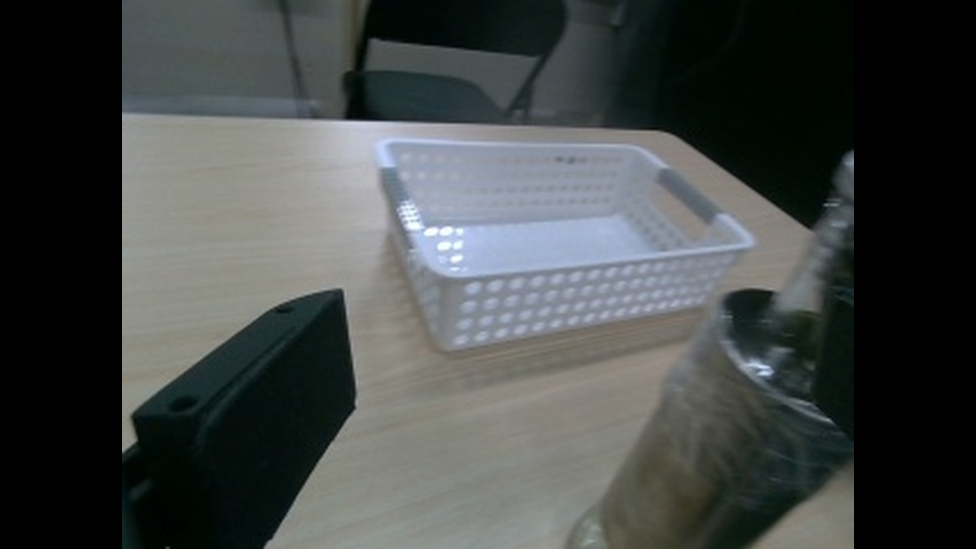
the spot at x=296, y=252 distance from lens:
39 cm
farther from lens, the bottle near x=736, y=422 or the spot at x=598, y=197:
The spot at x=598, y=197
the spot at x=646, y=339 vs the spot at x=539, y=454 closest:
The spot at x=539, y=454
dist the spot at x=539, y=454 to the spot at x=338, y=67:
153 cm
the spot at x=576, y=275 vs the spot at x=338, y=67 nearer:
The spot at x=576, y=275
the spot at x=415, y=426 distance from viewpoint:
29 cm
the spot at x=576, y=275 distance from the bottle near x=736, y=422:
19 cm
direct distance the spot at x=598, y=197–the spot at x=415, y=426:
31 cm
